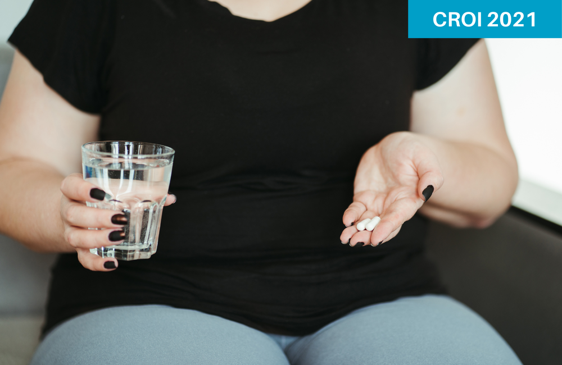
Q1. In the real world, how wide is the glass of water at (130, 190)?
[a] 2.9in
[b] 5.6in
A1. [a] 2.9in

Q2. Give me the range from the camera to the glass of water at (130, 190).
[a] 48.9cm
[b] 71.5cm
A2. [a] 48.9cm

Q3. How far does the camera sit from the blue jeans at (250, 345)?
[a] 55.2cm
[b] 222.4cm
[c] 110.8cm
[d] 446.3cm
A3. [a] 55.2cm

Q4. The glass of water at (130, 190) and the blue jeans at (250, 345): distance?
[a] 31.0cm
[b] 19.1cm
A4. [b] 19.1cm

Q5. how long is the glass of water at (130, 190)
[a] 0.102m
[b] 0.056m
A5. [a] 0.102m

